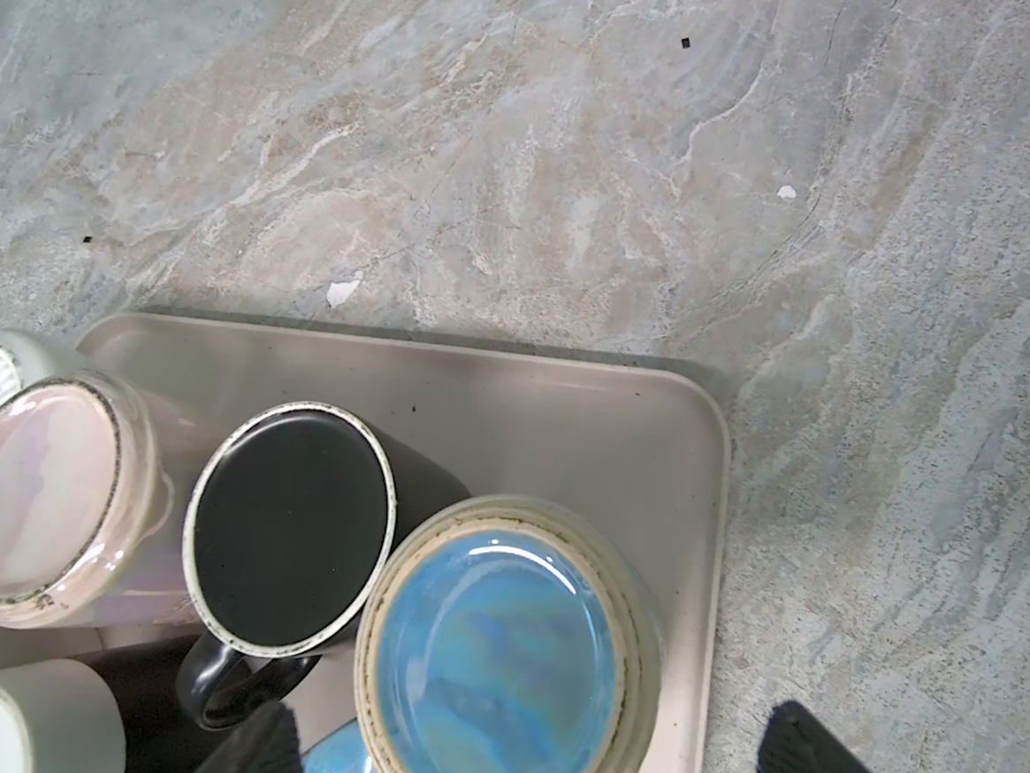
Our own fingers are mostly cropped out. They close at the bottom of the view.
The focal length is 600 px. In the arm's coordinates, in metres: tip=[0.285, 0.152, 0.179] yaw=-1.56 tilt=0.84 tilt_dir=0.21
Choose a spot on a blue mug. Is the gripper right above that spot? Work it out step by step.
Blue mug: at (499, 732)
Going straight down, the gripper lands at: (572, 701)
Error right in the picture ≈ -0.019 m
Error up in the picture ≈ -0.008 m
Picture right, in the arm's axes = (cos(yaw), sin(yaw)) = (cos(-1.56), sin(-1.56)) = (0.011, -1.000)
Picture up, in the arm's axes = (-sin(yaw), cos(yaw)) = (1.000, 0.011)
Move = error right × picture right + error up × picture up = -0.019 × (0.011, -1.000) + (-0.008) × (1.000, 0.011) = (-0.008, 0.019) m
Target = tip + move = (0.285, 0.152) + (-0.008, 0.019) = (0.277, 0.171) m
Distance to move = √((-0.008)² + 0.019²) = 0.021 m
Lined up (within 0.02 m)? 0.021 ≥ 0.02, so no
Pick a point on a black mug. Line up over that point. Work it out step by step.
Black mug: at (310, 497)
Going straight down, the gripper lands at: (572, 701)
Error right in the picture ≈ -0.093 m
Error up in the picture ≈ 0.055 m
Picture right, in the arm's axes = (cos(yaw), sin(yaw)) = (cos(-1.56), sin(-1.56)) = (0.011, -1.000)
Picture up, in the arm's axes = (-sin(yaw), cos(yaw)) = (1.000, 0.011)
Move = error right × picture right + error up × picture up = -0.093 × (0.011, -1.000) + 0.055 × (1.000, 0.011) = (0.054, 0.094) m
Target = tip + move = (0.285, 0.152) + (0.054, 0.094) = (0.339, 0.246) m
Distance to move = √(0.054² + 0.094²) = 0.108 m
Already lined up (within 0.02 m)? 0.108 ≥ 0.02, so no
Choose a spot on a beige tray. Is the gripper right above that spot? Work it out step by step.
Beige tray: at (605, 438)
Going straight down, the gripper lands at: (572, 701)
Error right in the picture ≈ 0.003 m
Error up in the picture ≈ 0.098 m
Picture right, in the arm's axes = (cos(yaw), sin(yaw)) = (cos(-1.56), sin(-1.56)) = (0.011, -1.000)
Picture up, in the arm's axes = (-sin(yaw), cos(yaw)) = (1.000, 0.011)
Move = error right × picture right + error up × picture up = 0.003 × (0.011, -1.000) + 0.098 × (1.000, 0.011) = (0.098, -0.002) m
Target = tip + move = (0.285, 0.152) + (0.098, -0.002) = (0.383, 0.150) m
Distance to move = √(0.098² + (-0.002)²) = 0.098 m
Lined up (within 0.02 m)? 0.098 ≥ 0.02, so no
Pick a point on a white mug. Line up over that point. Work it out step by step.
White mug: at (3, 361)
Going straight down, the gripper lands at: (572, 701)
Error right in the picture ≈ -0.251 m
Error up in the picture ≈ 0.118 m
Picture right, in the arm's axes = (cos(yaw), sin(yaw)) = (cos(-1.56), sin(-1.56)) = (0.011, -1.000)
Picture up, in the arm's axes = (-sin(yaw), cos(yaw)) = (1.000, 0.011)
Move = error right × picture right + error up × picture up = -0.251 × (0.011, -1.000) + 0.118 × (1.000, 0.011) = (0.115, 0.252) m
Target = tip + move = (0.285, 0.152) + (0.115, 0.252) = (0.400, 0.404) m
Distance to move = √(0.115² + 0.252²) = 0.277 m
Already lined up (within 0.02 m)? 0.277 ≥ 0.02, so no
